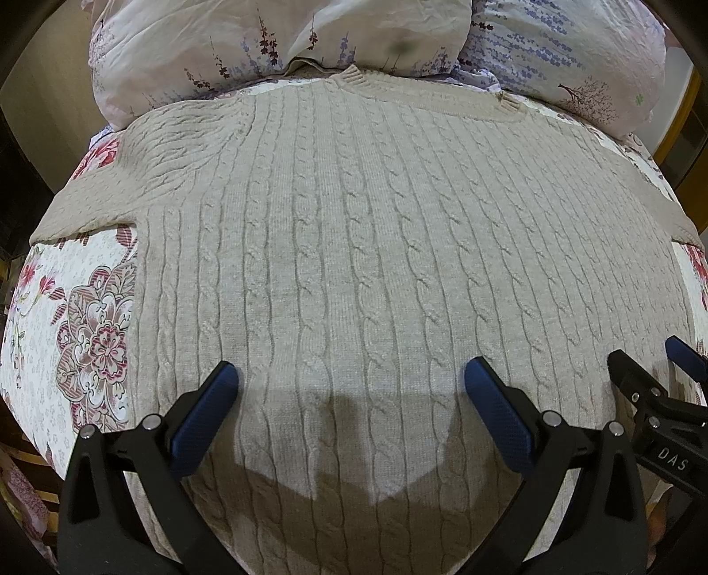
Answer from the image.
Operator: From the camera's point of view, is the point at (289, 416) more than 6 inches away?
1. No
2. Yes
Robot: 1
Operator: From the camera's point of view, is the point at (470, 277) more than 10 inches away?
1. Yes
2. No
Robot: 2
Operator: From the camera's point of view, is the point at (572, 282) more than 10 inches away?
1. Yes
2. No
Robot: 2
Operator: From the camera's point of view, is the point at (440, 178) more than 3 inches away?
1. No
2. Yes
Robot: 2
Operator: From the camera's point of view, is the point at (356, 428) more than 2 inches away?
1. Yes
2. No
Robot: 1
